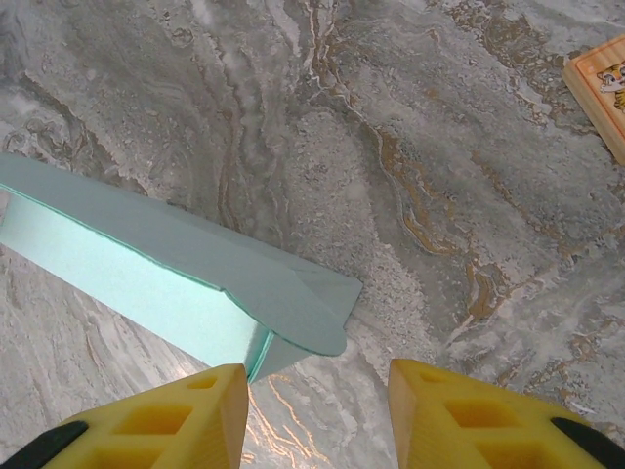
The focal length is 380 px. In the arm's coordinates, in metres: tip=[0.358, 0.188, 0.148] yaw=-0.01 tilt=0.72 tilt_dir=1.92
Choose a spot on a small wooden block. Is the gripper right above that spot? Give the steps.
Small wooden block: at (593, 75)
Going straight down, the gripper lands at: (387, 346)
Error right in the picture ≈ 0.115 m
Error up in the picture ≈ 0.132 m
Picture right, in the arm's axes = (cos(yaw), sin(yaw)) = (cos(-0.01), sin(-0.01)) = (1.000, -0.010)
Picture up, in the arm's axes = (-sin(yaw), cos(yaw)) = (0.010, 1.000)
Move = error right × picture right + error up × picture up = 0.115 × (1.000, -0.010) + 0.132 × (0.010, 1.000) = (0.116, 0.131) m
Target = tip + move = (0.358, 0.188) + (0.116, 0.131) = (0.474, 0.319) m
Distance to move = √(0.116² + 0.131²) = 0.175 m
Lined up (within 0.02 m)? 0.175 ≥ 0.02, so no
